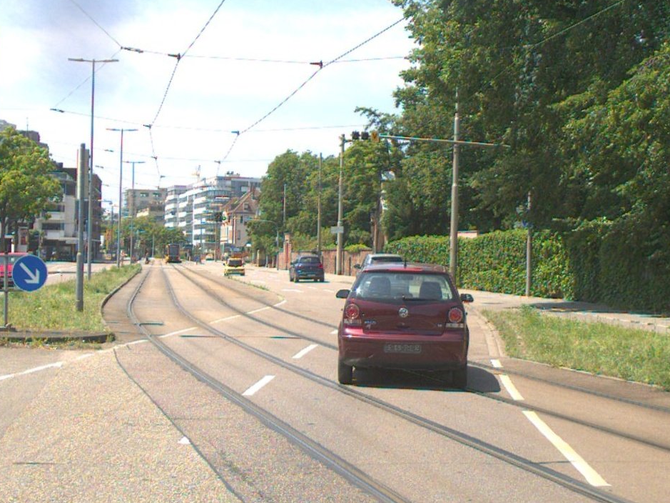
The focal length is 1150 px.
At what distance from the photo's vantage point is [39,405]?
1133 cm

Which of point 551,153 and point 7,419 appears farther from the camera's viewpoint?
point 551,153

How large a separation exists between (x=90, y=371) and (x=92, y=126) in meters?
40.7

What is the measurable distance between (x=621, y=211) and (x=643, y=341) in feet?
38.5

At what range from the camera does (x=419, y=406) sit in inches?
473

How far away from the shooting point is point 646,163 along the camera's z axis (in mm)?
29711

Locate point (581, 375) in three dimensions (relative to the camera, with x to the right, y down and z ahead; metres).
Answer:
(3.31, 1.58, 15.63)

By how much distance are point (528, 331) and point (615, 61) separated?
37.4ft

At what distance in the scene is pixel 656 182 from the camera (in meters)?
28.4

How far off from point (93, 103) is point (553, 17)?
26.2m

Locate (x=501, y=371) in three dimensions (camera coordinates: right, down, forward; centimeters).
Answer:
(230, 159, 1607)

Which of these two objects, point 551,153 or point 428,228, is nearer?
point 551,153

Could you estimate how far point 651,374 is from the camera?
48.7 feet

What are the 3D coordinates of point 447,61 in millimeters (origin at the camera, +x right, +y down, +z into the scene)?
(3275, -5289, 33909)

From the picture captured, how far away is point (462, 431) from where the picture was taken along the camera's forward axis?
10348 millimetres

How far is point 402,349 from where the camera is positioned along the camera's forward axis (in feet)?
44.0

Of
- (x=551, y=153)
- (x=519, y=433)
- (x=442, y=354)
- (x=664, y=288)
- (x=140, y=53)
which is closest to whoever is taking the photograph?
(x=519, y=433)

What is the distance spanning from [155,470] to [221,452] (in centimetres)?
103

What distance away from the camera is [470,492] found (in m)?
7.53

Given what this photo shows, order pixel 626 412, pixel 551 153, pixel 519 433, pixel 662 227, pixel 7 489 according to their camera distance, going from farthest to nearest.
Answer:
pixel 551 153 → pixel 662 227 → pixel 626 412 → pixel 519 433 → pixel 7 489

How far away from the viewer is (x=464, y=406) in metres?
12.1

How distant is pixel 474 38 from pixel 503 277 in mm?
14619

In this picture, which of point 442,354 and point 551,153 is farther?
point 551,153
